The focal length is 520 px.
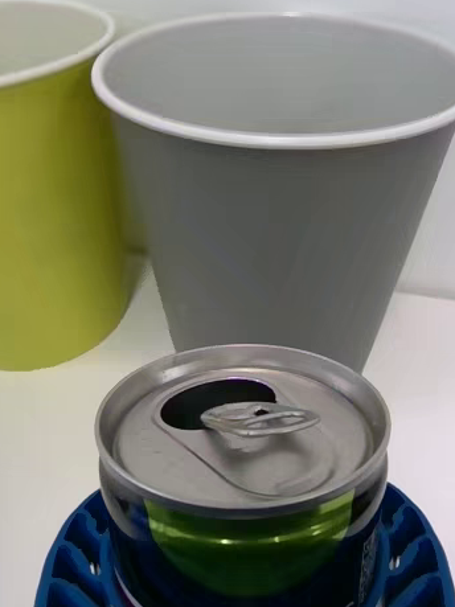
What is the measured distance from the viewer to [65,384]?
41.1 centimetres

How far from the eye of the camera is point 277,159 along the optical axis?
0.21 metres

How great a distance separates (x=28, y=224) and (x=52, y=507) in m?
0.18

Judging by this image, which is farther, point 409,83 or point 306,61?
point 306,61

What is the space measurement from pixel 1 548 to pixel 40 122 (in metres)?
0.25

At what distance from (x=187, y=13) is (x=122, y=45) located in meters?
0.09

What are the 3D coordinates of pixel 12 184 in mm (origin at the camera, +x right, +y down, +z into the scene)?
(-126, -70, 308)

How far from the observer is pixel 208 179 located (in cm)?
22.8

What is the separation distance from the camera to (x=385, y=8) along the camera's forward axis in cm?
34.0

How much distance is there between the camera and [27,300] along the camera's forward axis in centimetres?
37.3

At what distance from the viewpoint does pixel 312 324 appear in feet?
0.99

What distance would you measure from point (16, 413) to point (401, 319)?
0.33 m

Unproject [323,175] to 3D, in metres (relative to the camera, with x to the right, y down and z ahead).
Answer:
(0.040, -0.054, 0.218)

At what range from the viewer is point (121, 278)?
1.454ft

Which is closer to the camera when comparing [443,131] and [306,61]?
[443,131]

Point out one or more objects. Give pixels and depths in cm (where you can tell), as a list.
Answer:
- can (244, 480)
- gray bin (285, 177): 21.9 cm

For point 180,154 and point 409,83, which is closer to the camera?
point 180,154

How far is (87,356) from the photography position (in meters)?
0.43
